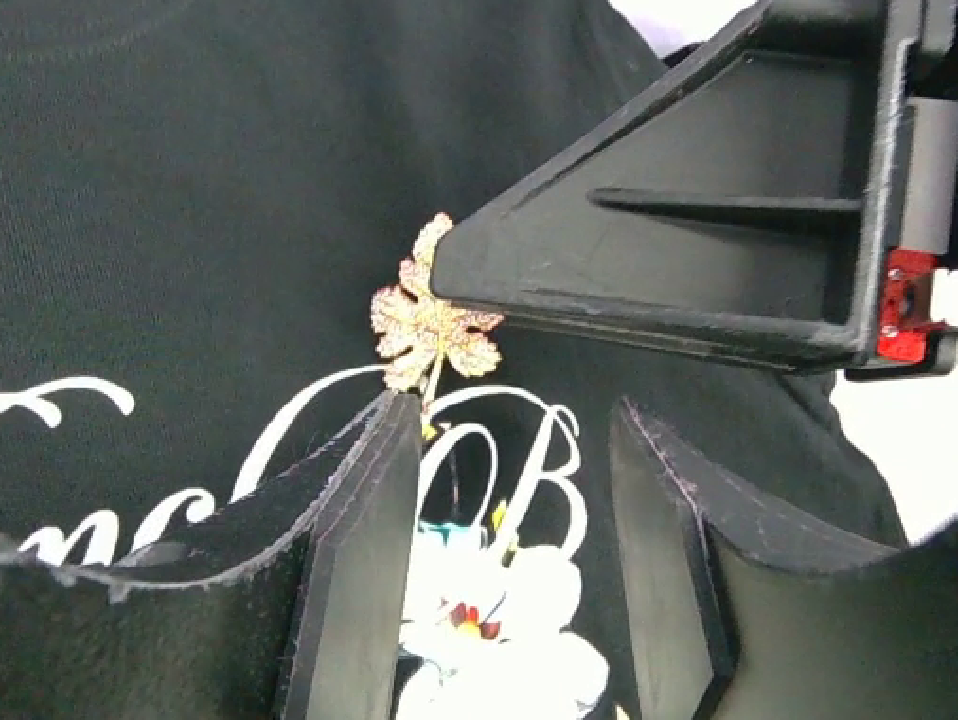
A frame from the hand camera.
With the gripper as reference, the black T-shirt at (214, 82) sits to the left.
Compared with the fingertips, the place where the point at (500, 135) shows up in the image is higher.
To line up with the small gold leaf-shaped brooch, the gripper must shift left.
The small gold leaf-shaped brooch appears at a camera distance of 180 millimeters.
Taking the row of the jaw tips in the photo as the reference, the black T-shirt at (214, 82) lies above it.
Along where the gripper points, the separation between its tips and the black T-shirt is 74 millimeters.
